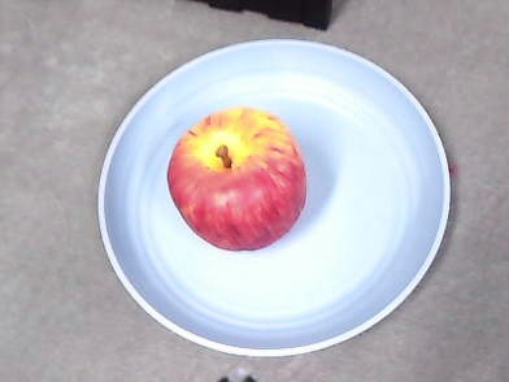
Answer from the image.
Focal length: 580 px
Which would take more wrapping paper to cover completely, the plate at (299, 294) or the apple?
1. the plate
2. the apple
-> 1. the plate
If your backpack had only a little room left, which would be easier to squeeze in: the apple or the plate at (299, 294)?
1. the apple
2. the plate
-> 1. the apple
